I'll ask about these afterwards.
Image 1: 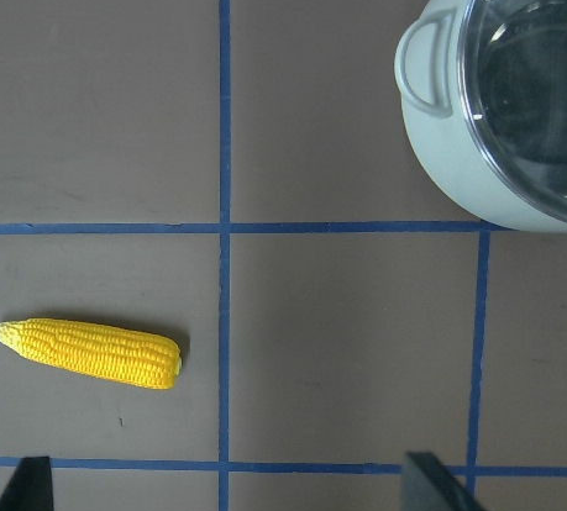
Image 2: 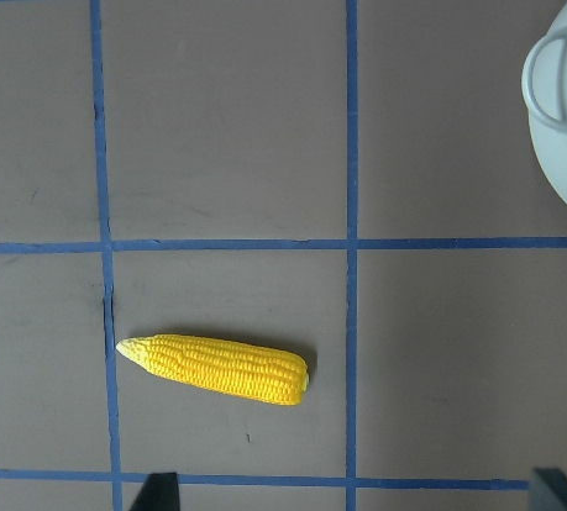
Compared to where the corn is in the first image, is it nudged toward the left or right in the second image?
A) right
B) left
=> A) right
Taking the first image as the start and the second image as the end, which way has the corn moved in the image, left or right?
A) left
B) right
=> B) right
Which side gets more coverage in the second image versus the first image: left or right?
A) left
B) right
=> A) left
